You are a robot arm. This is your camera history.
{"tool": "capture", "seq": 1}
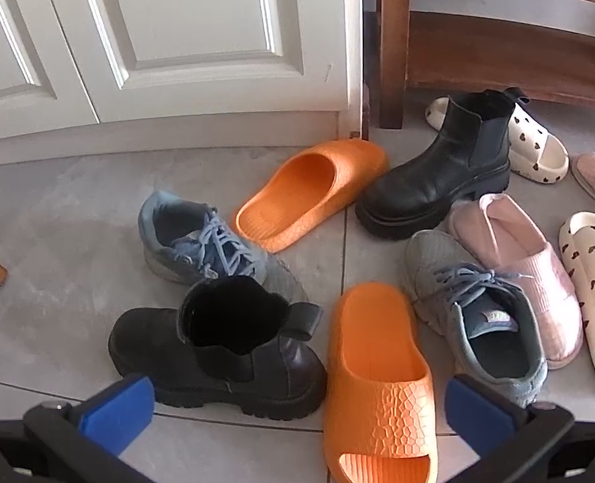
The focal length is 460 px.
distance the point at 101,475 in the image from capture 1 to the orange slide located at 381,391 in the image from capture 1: 35 centimetres.
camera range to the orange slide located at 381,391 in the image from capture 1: 38 centimetres.
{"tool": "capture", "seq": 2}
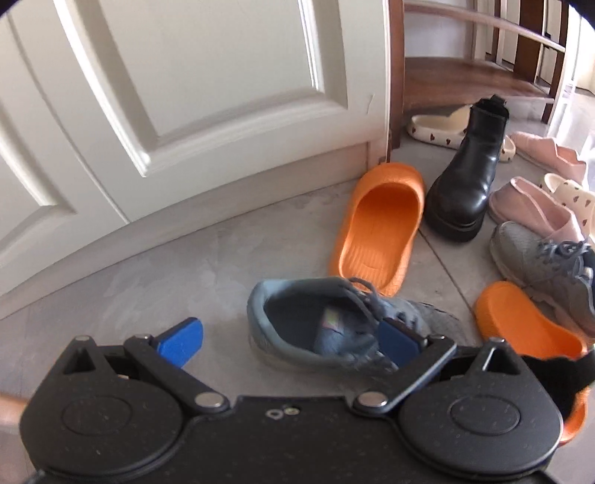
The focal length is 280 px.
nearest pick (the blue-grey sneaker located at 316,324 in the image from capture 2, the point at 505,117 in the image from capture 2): The blue-grey sneaker located at 316,324 in the image from capture 2.
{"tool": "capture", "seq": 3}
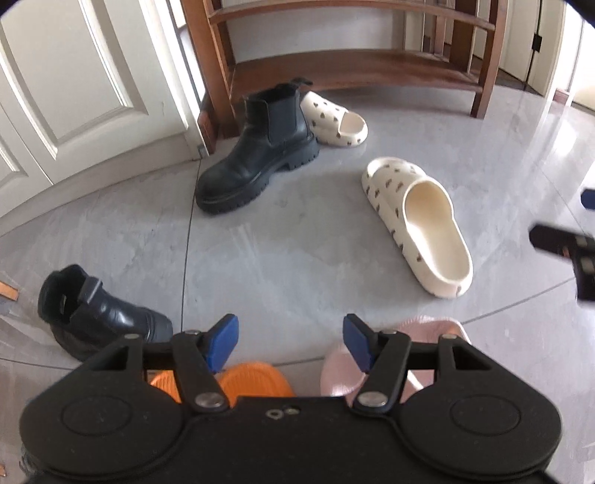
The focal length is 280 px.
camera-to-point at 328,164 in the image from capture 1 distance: 58 centimetres.
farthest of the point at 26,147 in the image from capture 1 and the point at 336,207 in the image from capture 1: The point at 26,147 in the image from capture 1.
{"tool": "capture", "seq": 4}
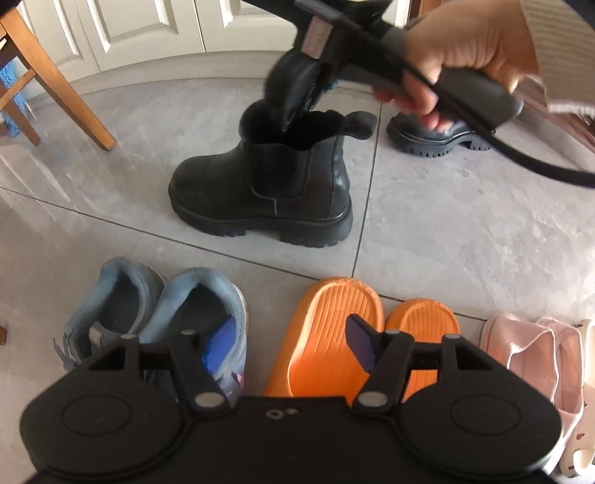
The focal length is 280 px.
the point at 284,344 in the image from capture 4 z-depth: 26 centimetres.
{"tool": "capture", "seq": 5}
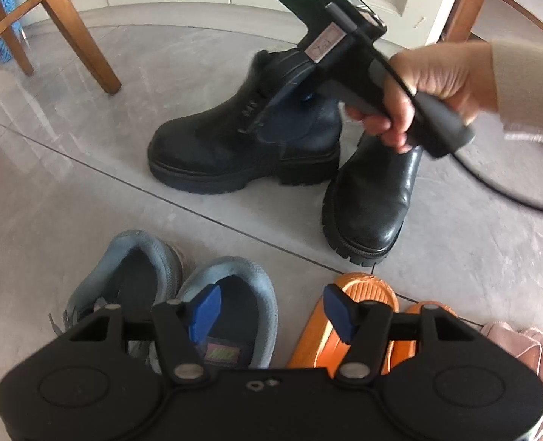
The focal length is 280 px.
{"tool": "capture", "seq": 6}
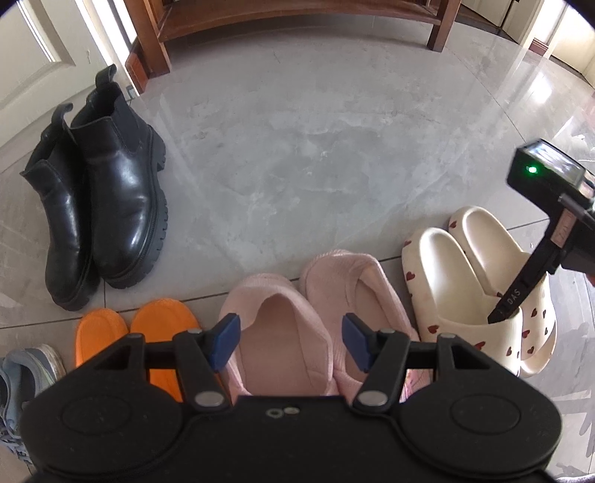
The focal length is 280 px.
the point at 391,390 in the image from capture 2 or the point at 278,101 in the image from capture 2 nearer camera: The point at 391,390 in the image from capture 2.
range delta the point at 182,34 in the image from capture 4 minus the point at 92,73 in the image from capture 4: -11 centimetres.
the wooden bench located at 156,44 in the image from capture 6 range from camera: 38 centimetres.
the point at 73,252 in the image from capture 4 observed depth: 34 centimetres.
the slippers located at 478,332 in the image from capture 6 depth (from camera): 20 centimetres.
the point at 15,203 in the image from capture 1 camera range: 70 centimetres.
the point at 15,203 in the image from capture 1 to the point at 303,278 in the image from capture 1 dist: 54 centimetres.
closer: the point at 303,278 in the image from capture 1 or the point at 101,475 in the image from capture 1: The point at 101,475 in the image from capture 1.
